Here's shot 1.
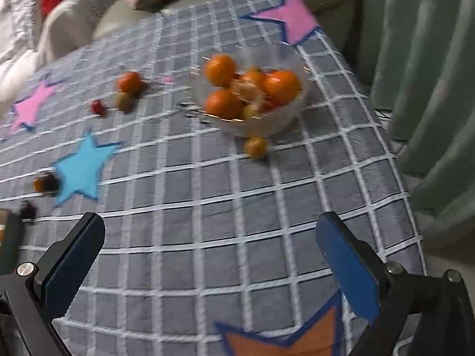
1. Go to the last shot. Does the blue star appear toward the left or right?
Left.
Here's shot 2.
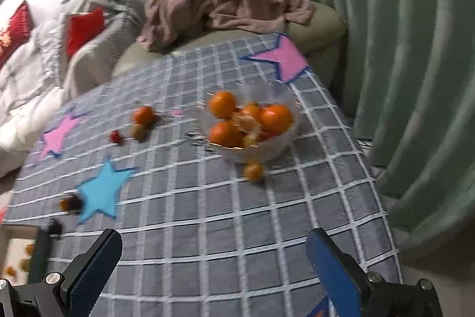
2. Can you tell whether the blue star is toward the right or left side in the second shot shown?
Left.
